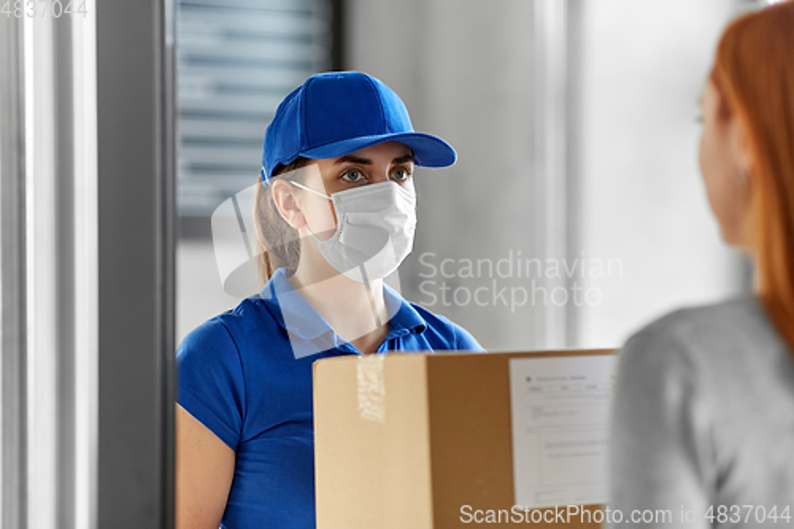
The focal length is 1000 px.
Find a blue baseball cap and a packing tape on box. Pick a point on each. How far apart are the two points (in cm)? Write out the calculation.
Blue baseball cap: at (345, 123), depth ≈ 139.6 cm
Packing tape on box: at (370, 388), depth ≈ 110.4 cm
Difference across the image ≈ 33.6 cm
Depth difference = 139.6 - 110.4 = 29.2 cm
Distance = sqrt(difference across the image^2 + depth difference^2) = sqrt(33.6^2 + 29.2^2) = 44.5 cm
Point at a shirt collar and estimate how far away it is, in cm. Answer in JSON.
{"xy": [318, 324], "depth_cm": 145.1}
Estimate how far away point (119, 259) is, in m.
1.08
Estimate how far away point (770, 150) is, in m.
0.94
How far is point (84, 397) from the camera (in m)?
1.08
